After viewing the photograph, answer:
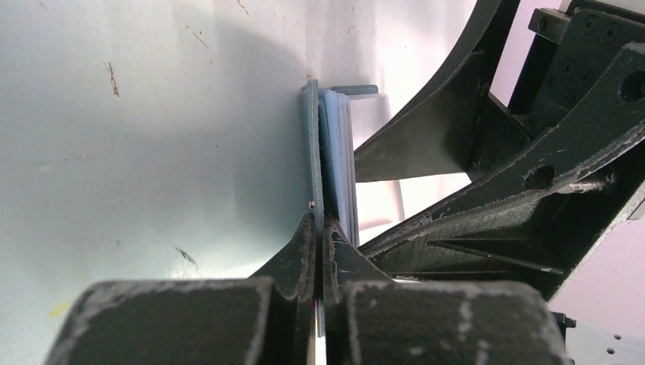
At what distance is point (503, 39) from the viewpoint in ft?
0.503

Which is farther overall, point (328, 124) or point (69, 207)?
point (328, 124)

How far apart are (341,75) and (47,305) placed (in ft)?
0.607

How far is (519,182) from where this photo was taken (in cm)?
10.9

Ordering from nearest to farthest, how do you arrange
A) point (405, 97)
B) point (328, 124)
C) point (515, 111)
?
point (328, 124) → point (515, 111) → point (405, 97)

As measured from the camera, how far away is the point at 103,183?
107 mm

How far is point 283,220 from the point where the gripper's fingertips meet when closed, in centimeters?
3.8

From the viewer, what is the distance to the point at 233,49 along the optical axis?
0.475ft

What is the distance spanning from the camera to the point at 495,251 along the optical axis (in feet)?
0.427

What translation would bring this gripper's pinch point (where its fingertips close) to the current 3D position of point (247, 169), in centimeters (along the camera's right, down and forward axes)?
(-3.5, -2.5, 0.8)

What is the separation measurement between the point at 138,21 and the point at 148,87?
0.072 feet

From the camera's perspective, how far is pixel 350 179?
145 millimetres

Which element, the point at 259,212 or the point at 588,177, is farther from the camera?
the point at 259,212

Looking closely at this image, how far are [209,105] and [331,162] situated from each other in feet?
0.186

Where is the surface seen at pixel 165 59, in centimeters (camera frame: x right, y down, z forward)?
(-5.9, -4.6, 12.0)

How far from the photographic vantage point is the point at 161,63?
0.120 m

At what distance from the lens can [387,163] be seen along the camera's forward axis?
190mm

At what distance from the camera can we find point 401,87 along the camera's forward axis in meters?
0.294

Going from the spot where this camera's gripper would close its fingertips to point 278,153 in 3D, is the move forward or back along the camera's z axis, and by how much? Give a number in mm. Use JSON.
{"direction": "forward", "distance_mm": 24}

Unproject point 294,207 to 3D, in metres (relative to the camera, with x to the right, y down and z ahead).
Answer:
(-0.017, 0.014, 0.187)

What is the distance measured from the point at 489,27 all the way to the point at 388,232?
0.344 feet

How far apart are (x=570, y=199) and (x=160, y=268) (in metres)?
0.156

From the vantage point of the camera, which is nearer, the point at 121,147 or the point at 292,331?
the point at 292,331

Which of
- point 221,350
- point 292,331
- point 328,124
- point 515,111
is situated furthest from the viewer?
point 515,111

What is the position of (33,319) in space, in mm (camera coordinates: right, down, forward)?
(-86, 40, 96)

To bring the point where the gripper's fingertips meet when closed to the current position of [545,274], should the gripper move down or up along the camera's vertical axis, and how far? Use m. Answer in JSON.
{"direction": "down", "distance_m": 0.019}

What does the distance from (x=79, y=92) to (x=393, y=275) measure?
0.441ft
